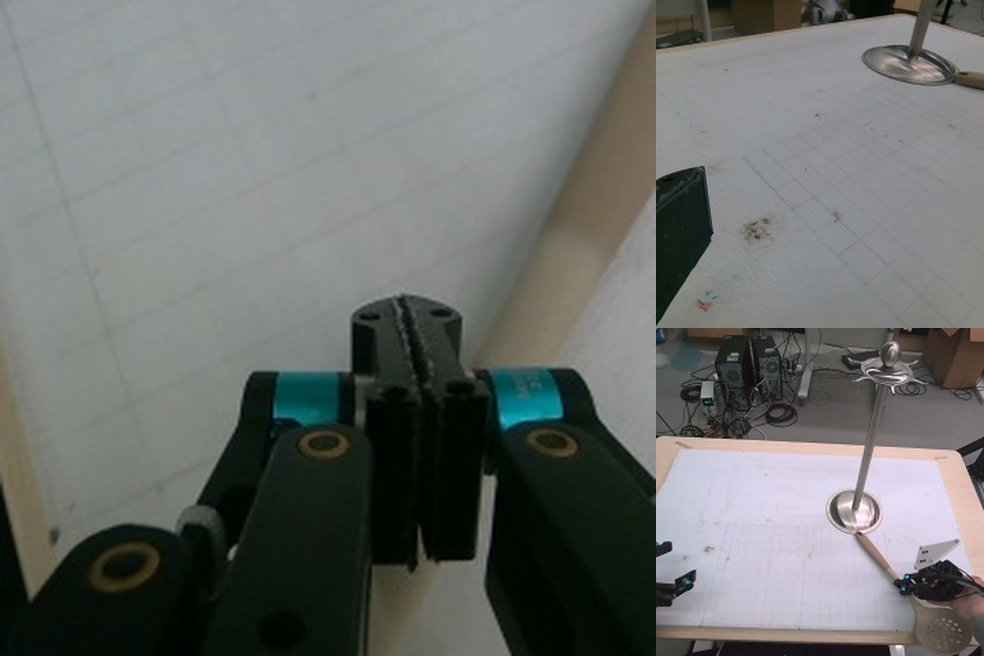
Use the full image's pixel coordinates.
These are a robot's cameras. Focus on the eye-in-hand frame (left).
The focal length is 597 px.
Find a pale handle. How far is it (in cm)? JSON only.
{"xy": [605, 206], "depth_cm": 14.1}
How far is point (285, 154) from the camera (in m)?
0.154
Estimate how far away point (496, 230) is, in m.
0.141
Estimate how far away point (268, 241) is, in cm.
14.6
